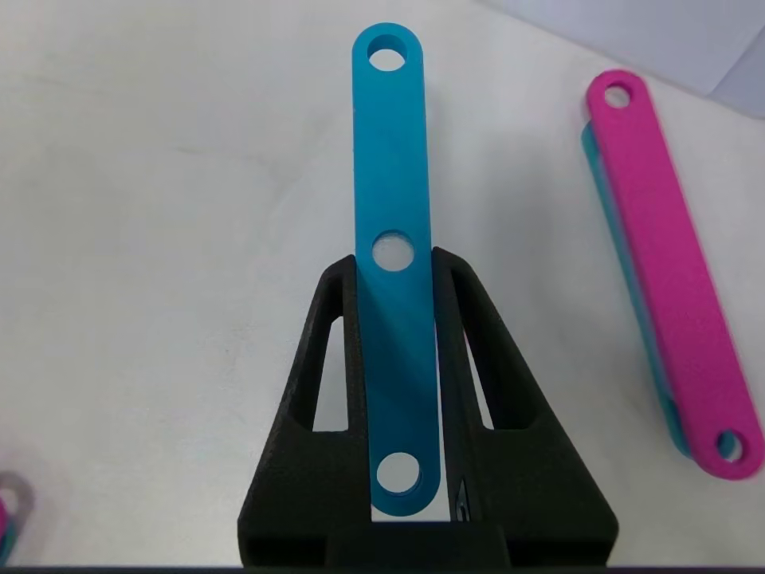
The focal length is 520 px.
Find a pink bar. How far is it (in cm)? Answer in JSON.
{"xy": [680, 297], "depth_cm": 15.6}
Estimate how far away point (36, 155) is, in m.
0.19
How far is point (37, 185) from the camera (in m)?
0.19
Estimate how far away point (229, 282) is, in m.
0.18
